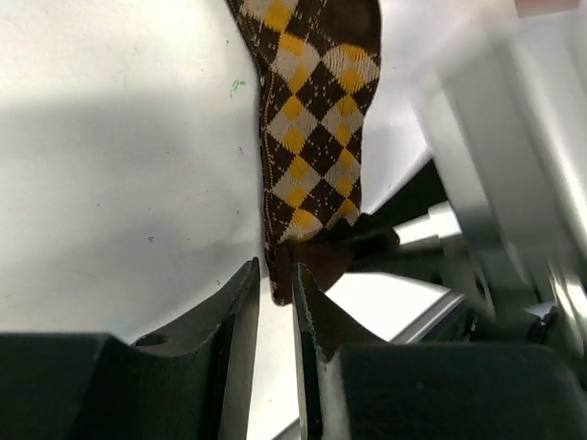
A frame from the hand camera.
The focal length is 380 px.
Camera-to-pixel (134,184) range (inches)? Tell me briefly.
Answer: Estimated at 5.9 inches.
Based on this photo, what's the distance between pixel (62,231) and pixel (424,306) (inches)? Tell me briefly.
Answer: Approximately 12.4 inches.
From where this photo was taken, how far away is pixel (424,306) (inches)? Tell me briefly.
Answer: Approximately 14.0 inches.
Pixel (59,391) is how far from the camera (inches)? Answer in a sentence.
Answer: It's 1.2 inches away.
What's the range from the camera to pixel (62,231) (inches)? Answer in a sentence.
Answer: I'd say 5.3 inches.
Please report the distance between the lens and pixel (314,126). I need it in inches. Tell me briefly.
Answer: Depth: 7.7 inches.
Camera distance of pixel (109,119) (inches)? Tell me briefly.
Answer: Roughly 5.5 inches from the viewpoint.
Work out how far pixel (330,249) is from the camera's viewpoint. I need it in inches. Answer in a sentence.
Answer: Pixel (330,249) sits about 8.1 inches away.
